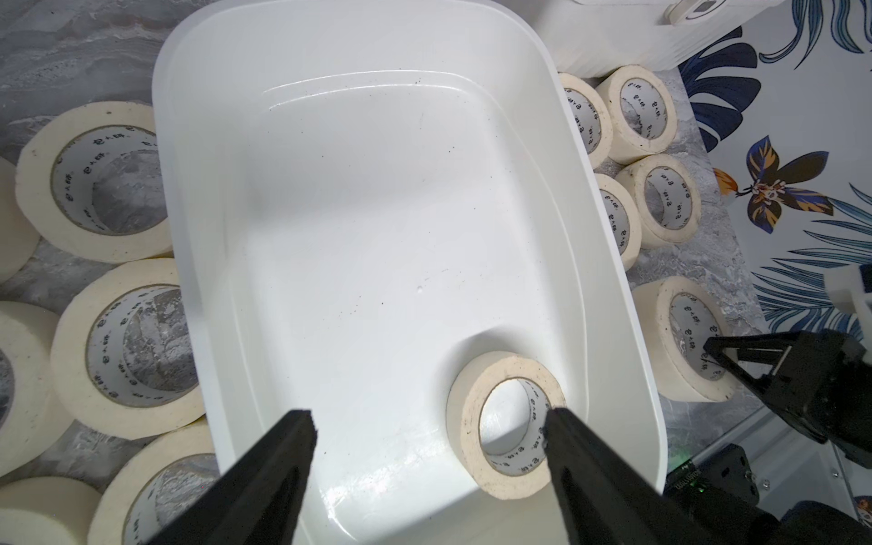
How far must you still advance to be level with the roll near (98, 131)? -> About 0.181 m
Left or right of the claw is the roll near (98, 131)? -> Left
